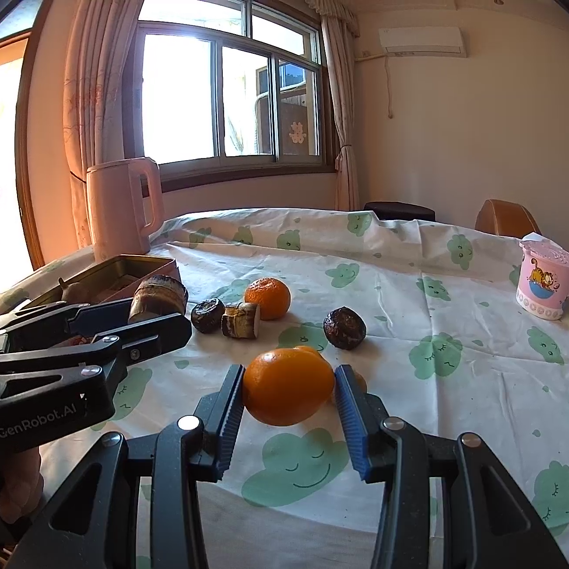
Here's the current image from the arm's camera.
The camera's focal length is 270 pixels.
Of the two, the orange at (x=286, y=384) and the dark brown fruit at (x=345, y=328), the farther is the dark brown fruit.
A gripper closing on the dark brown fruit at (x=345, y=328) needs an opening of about 3.6 centimeters.
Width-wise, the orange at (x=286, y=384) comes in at 3.7 centimeters.
